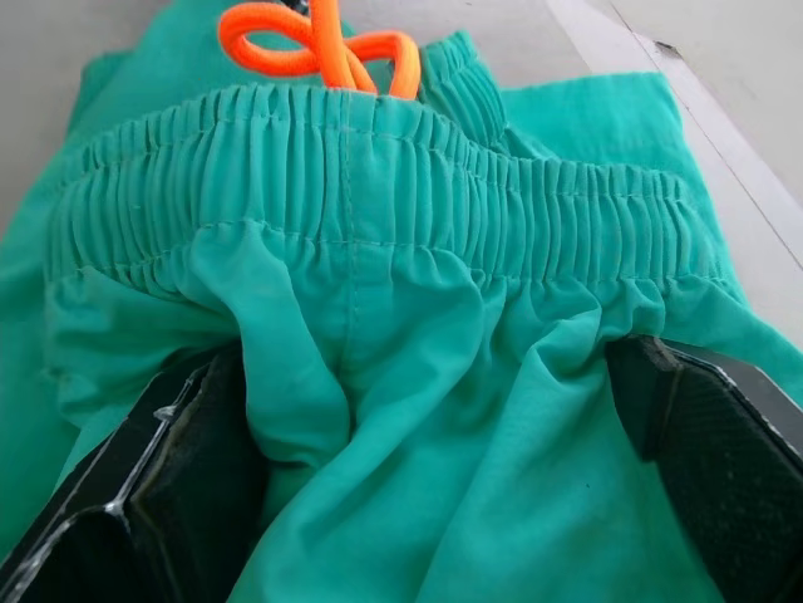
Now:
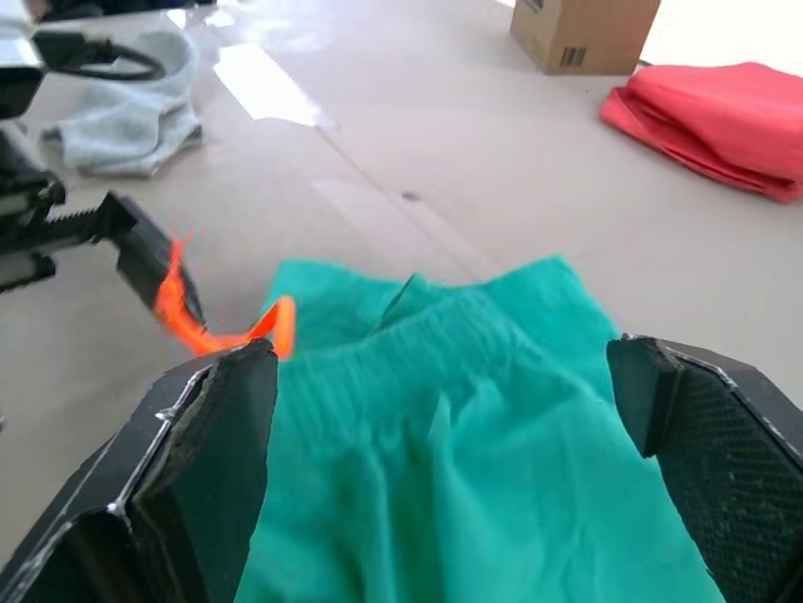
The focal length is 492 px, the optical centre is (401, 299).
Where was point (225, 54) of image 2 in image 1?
out of view
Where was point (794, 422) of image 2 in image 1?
on the gripper
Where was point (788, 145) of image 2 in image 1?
out of view
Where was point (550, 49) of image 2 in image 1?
out of view
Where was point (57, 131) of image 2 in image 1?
out of view
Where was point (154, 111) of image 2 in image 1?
out of view
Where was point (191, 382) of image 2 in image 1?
on the gripper
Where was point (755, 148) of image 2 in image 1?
out of view
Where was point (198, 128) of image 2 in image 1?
out of view
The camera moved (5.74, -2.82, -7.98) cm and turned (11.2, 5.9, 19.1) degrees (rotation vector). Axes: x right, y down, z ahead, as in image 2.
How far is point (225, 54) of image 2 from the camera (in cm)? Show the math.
Same point in image 1: out of view, so can't triangulate
Depth by eye ~ 49.4 cm
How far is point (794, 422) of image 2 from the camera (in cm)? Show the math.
Same point in image 1: it moves with the camera, so can't triangulate
Depth by eye ~ 6.3 cm
